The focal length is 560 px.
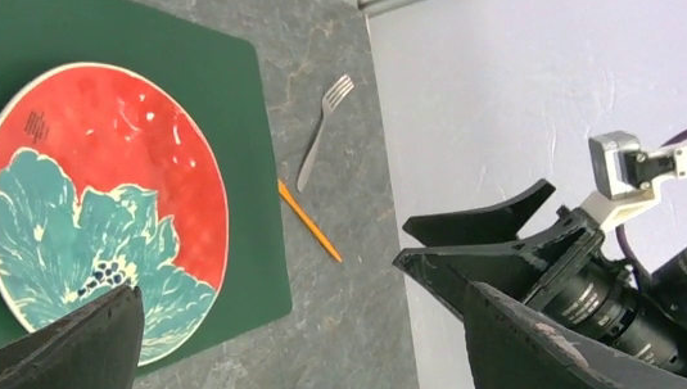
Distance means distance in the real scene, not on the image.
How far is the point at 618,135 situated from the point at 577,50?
1.516 ft

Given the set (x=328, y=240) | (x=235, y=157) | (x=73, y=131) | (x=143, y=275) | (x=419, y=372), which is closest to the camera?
(x=73, y=131)

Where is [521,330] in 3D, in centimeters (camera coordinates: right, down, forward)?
(3.5, 2.7, 11.1)

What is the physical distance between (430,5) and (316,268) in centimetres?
47.6

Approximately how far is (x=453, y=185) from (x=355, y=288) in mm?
254

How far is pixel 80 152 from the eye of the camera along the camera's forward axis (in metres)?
0.38

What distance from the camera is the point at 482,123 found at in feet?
2.84

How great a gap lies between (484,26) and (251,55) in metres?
0.42

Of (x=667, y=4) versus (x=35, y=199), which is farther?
(x=667, y=4)

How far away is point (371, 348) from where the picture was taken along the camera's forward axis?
2.498ft

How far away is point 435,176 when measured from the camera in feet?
2.95

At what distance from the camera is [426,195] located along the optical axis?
0.91 m

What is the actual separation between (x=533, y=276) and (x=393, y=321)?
0.49 metres

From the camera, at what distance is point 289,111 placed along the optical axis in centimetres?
65.7

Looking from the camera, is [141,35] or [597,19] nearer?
[141,35]

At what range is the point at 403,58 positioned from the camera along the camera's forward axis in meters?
0.91

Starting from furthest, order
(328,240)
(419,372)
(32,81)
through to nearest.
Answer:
(419,372) → (328,240) → (32,81)

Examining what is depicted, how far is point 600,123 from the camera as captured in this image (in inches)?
31.42

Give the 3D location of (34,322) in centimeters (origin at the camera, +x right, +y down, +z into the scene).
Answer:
(-18.5, 7.7, 31.6)

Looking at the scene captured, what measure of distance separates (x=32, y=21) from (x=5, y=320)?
20.3cm

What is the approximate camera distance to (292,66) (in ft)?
2.22

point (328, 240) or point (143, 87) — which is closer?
point (143, 87)

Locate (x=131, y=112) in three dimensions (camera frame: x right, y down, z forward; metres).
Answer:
(-0.160, -0.062, 0.414)
